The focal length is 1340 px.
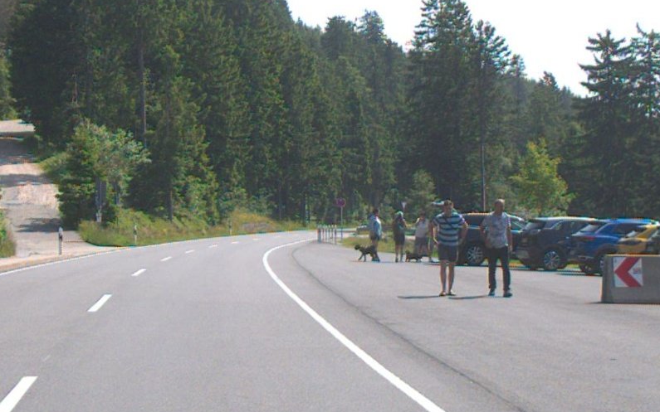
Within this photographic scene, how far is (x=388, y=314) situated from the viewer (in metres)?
20.3

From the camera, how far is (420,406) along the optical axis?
1072cm

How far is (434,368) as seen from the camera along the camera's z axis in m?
13.5

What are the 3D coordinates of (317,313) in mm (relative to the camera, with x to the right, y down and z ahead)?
(-189, 1547, 20203)

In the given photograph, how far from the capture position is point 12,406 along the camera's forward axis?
404 inches

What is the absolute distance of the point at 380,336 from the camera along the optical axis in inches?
660

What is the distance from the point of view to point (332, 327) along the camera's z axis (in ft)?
59.1

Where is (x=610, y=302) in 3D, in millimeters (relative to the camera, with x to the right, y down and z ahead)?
(4756, 1576, 23670)

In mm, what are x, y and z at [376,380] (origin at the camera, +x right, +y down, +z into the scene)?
(413, 1521, 12336)

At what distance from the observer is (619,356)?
14.9 metres

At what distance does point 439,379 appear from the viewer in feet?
41.4

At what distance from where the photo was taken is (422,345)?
51.6ft
